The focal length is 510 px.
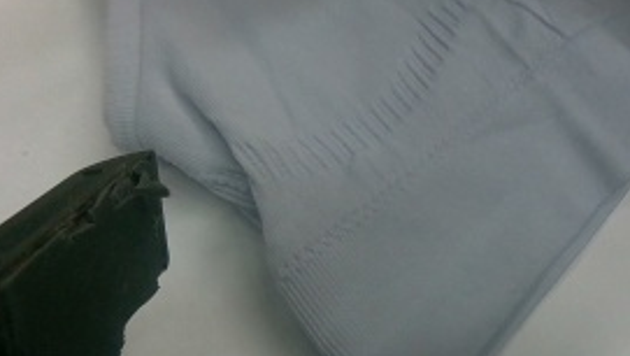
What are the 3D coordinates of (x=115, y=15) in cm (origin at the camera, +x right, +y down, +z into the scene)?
(-7.3, -6.0, 19.0)

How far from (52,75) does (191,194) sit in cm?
9.5

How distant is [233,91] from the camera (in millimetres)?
178

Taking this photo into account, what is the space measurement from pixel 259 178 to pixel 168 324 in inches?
2.21

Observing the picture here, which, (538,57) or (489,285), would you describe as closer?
(489,285)

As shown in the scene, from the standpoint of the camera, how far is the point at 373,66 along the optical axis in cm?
19.5

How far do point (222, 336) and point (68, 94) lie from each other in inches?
5.17

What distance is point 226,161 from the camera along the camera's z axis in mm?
170

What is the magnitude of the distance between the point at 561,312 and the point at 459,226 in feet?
0.14

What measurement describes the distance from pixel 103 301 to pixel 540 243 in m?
0.15

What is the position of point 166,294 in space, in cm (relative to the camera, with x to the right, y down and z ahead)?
(-4.9, 3.9, 17.6)

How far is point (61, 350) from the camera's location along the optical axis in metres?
0.07

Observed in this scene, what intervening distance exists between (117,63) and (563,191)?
17.2 centimetres

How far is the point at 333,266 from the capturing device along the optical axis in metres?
0.16

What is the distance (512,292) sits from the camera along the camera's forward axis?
6.66 inches

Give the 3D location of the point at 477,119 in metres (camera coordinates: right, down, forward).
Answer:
(0.064, -0.023, 0.193)

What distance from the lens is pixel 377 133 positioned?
18.4 cm

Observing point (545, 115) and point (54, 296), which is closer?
point (54, 296)

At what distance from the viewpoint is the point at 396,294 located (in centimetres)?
16.3

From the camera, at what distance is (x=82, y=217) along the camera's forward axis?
73mm

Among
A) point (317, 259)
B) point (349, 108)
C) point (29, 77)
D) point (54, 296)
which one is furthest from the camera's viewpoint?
point (29, 77)

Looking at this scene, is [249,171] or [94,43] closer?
[249,171]

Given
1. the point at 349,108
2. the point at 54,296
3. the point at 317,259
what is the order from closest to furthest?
the point at 54,296 < the point at 317,259 < the point at 349,108
